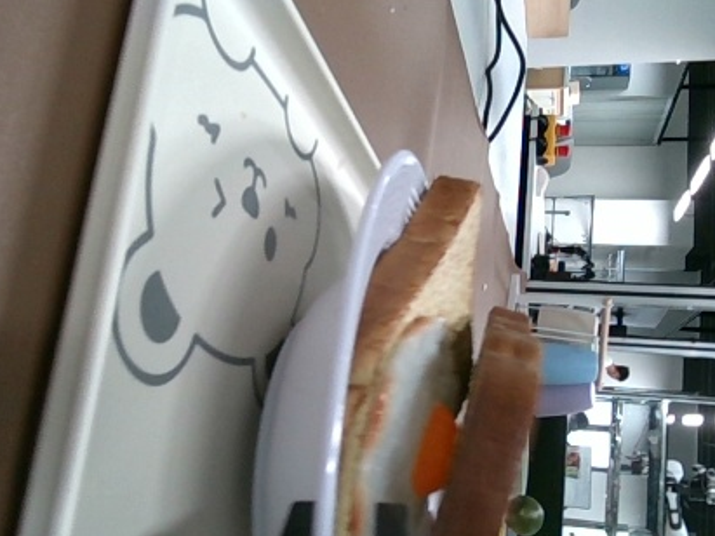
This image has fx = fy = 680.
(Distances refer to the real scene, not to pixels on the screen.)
How far would I have to move to get from the point at column 162, row 469 to the point at column 193, row 484 in a straight line?
Best guess: 0.6 inches.
Taking depth into account, what's the distance between the point at column 383, row 140 and the point at column 80, row 355?
Somewhere around 9.7 inches.
Of the point at column 522, row 373 and the point at column 164, row 500, which sits deeper in the scene?
I'd go with the point at column 522, row 373.
